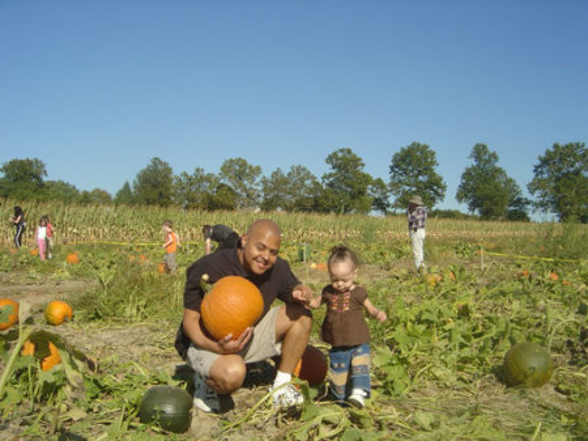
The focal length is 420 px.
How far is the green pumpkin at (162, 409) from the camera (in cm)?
261.9
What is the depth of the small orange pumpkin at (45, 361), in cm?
294.9
